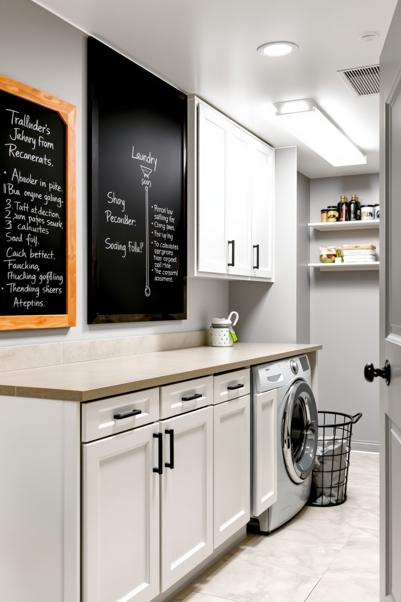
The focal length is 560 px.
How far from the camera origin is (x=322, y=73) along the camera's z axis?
2789mm

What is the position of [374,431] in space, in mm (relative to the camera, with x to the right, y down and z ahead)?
(1438, 1080, 4621)

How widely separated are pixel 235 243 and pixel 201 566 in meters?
1.83

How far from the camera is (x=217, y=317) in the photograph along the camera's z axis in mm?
3945

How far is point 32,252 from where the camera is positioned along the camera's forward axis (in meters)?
2.12

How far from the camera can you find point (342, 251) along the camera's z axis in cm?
464

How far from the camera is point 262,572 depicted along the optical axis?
2500 millimetres

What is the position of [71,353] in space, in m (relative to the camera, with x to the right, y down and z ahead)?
(-0.55, 0.22, 2.37)

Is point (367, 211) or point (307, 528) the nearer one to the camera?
point (307, 528)

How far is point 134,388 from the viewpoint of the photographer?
71.2 inches

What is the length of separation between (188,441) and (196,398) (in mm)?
169

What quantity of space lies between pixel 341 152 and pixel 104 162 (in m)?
2.07

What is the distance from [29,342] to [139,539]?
0.83 m

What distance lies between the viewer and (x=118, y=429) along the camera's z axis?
174 cm

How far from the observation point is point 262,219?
386 centimetres

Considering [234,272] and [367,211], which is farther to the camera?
[367,211]

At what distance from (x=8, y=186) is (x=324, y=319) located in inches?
133

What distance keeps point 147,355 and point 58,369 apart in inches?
29.3

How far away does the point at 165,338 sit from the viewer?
10.3ft

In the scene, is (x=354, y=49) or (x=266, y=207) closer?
(x=354, y=49)

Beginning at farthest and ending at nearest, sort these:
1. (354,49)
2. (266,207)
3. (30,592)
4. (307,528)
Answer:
(266,207) > (307,528) > (354,49) > (30,592)

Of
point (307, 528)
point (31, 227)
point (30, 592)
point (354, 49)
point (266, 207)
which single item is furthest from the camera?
point (266, 207)

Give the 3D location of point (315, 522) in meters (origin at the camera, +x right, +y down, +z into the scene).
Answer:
(0.65, 1.24, 3.13)
